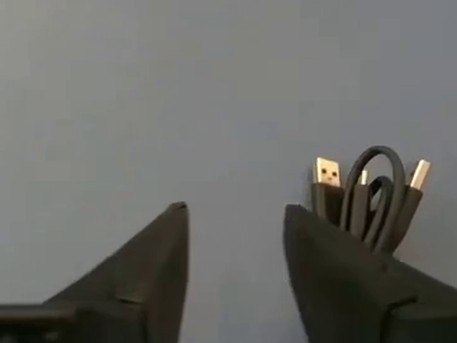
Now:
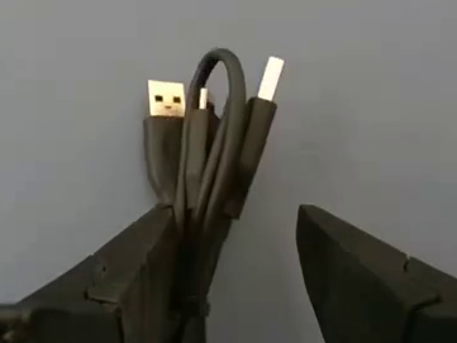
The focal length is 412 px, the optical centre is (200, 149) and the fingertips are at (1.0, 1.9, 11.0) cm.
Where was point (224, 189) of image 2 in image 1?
[385, 247]
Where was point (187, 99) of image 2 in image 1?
[349, 176]
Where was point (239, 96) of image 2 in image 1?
[400, 180]
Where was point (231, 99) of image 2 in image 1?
[395, 180]
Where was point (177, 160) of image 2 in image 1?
[338, 218]
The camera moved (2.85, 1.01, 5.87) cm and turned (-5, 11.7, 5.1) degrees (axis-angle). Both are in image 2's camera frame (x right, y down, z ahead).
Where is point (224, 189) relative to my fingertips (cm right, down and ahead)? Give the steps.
In image 1: (385, 247)
Lens distortion: small
Corrected for the turn = (385, 247) rotated by (5, -11.7, -5.1) degrees = (295, 193)
Shift in x = 295 - 224 = 71 px
Pixels from centre = 295 - 200 = 95 px
Depth = (focal length · move right - pixels from centre · move ahead) / shift = (412 · 2.85 - 95 · 5.87) / 71 = (1174.2 - 557.65) / 71 = 616.55 / 71 = 8.7 cm
Right of the camera = (x - centre x) · depth / focal length = (224 - 200) · 8.7 / 412 = 0.5 cm
Down from the camera = (y - centre y) · depth / focal length = (189 - 149) · 8.7 / 412 = 0.8 cm
Offset = (right, down, depth) - fingertips = (0.5, 0.8, 8.7) - (1.0, 1.9, 11.0) = (-0.5, -1.1, -2.3) cm
Would the fingertips close on that exact spot? no
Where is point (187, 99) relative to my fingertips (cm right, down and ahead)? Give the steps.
In image 1: (349, 176)
Lens distortion: small
Corrected for the turn = (349, 176) rotated by (5, -11.7, -5.1) degrees = (259, 130)
Shift in x = 259 - 187 = 72 px
Pixels from centre = 259 - 200 = 59 px
Depth = (focal length · move right - pixels from centre · move ahead) / shift = (412 · 2.85 - 59 · 5.87) / 72 = (1174.2 - 346.33) / 72 = 827.87 / 72 = 11.5 cm
Right of the camera = (x - centre x) · depth / focal length = (187 - 200) · 11.5 / 412 = -0.4 cm
Down from the camera = (y - centre y) · depth / focal length = (99 - 149) · 11.5 / 412 = -1.4 cm
Offset = (right, down, depth) - fingertips = (-0.4, -1.4, 11.5) - (1.0, 1.9, 11.0) = (-1.4, -3.3, 0.5) cm
Would the fingertips close on that exact spot? no
